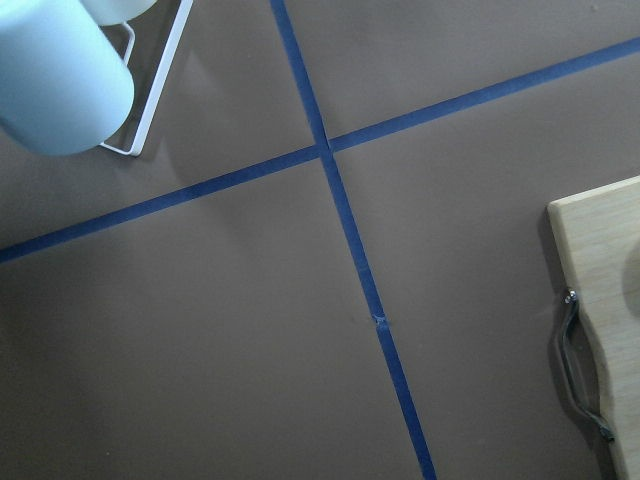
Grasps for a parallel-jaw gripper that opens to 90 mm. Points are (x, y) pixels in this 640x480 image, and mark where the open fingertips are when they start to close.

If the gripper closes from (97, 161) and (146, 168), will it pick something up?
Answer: No

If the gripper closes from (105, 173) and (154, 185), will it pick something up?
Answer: No

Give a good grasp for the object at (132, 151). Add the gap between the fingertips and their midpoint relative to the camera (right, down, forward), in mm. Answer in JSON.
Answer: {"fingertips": [[106, 123], [173, 148]], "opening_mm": 53, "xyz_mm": [-132, -78, 339]}

